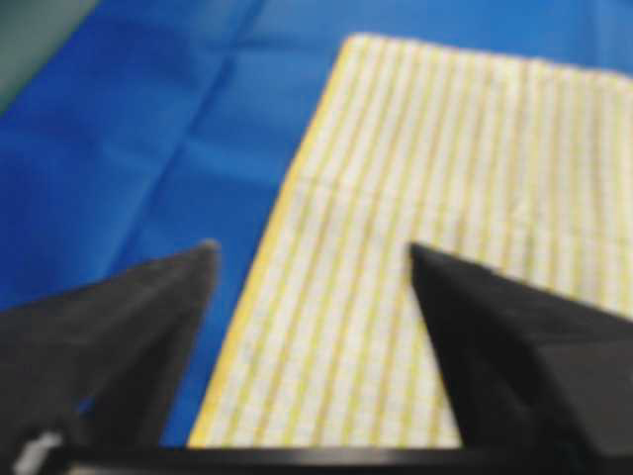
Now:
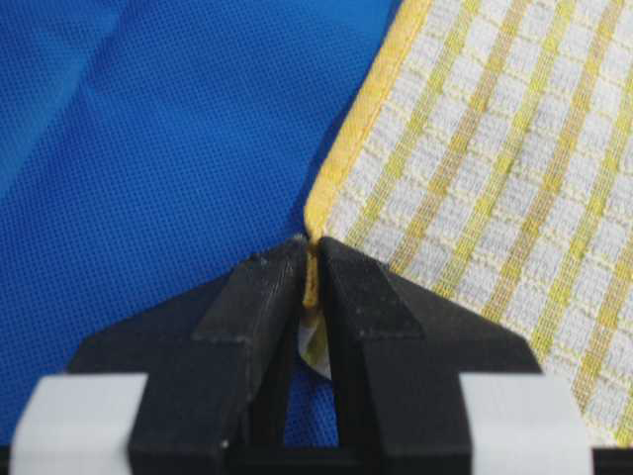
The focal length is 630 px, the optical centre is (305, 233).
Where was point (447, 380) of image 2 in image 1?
on the gripper
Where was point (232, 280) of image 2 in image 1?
on the gripper
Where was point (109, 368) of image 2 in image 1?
on the gripper
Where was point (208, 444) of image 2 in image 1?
on the gripper
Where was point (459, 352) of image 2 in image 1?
on the gripper
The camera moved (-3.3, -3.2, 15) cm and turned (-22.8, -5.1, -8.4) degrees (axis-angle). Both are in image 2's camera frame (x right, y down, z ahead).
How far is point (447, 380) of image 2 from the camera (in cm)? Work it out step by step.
In image 1: it moves with the camera, so can't triangulate
Estimated depth ≈ 8.1 cm
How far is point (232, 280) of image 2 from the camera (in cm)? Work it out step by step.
In image 1: it moves with the camera, so can't triangulate
Estimated depth ≈ 12.2 cm
